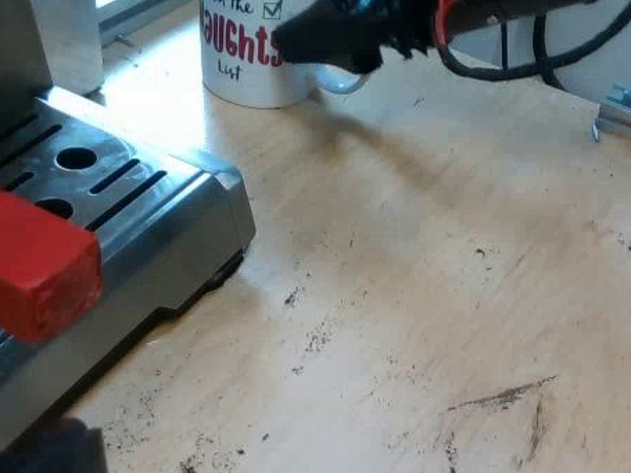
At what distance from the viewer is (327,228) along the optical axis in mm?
487

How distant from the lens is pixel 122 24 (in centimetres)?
63.2

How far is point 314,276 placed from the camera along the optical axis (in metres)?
0.453

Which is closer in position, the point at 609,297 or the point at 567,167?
the point at 609,297

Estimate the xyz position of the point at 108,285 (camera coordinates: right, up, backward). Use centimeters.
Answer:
(-8.8, -2.1, -36.5)

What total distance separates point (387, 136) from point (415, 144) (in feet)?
0.065

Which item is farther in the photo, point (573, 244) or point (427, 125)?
point (427, 125)

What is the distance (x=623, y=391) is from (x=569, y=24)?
0.352 meters

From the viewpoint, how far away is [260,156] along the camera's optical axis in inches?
21.05

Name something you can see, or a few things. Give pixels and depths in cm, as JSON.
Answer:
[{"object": "white mug", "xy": [253, 18], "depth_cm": 53.8}, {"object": "wooden tabletop", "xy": [470, 348], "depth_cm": 42.2}, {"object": "pale metal block", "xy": [61, 22], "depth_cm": 52.0}]

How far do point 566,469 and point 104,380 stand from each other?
8.39 inches

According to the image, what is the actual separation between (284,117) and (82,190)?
0.654 ft

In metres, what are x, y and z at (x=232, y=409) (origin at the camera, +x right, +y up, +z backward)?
(-0.038, -0.078, -0.380)

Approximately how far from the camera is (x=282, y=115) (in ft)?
1.881

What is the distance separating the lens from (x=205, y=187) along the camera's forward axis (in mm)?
416

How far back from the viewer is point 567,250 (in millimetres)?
493

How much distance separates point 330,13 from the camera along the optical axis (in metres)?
0.467

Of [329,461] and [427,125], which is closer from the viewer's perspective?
[329,461]
